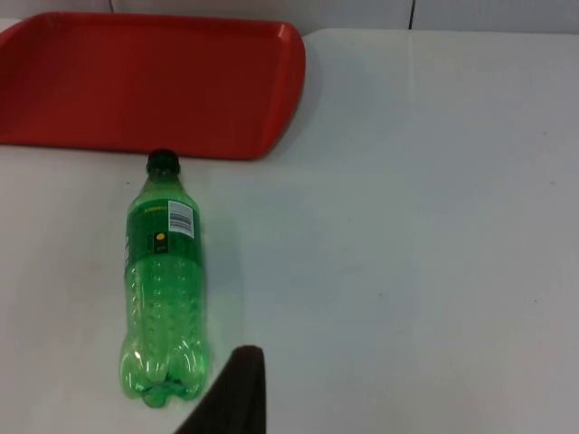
For the bottle versus the black cap at (164, 160) in the camera frame, the vertical direction is down.
Pushing the bottle to the red tray at (208, 88) moves it, in depth from the camera, farther
The vertical direction in the picture that takes the red tray at (208, 88) to the black cap at (164, 160) is down.
